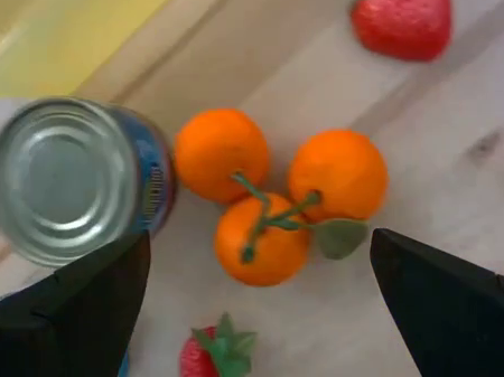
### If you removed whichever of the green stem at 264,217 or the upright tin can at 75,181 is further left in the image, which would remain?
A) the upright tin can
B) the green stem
B

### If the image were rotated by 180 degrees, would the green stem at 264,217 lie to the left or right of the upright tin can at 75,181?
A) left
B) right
A

